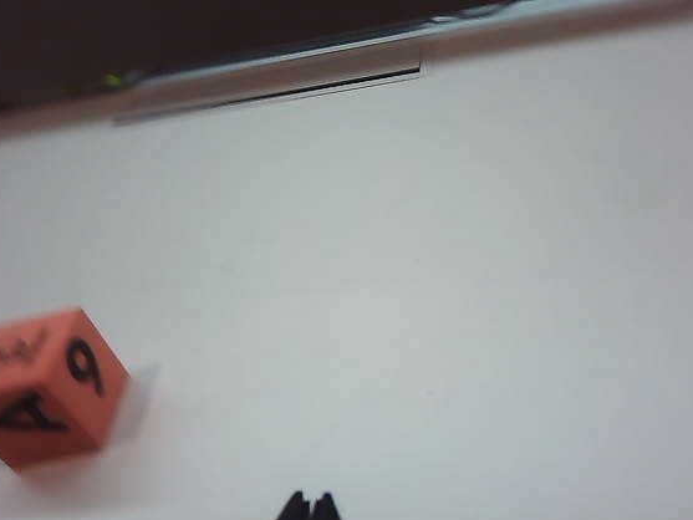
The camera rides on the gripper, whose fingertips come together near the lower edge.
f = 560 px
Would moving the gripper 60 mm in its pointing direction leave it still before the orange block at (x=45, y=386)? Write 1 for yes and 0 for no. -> 1
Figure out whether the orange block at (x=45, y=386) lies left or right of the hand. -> Relative to my fingers, the orange block at (x=45, y=386) is on my left.
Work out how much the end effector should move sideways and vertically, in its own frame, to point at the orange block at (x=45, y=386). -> Aligning the claw with the orange block at (x=45, y=386) in the gripper's own frame takes 135 mm to the left and 82 mm down.
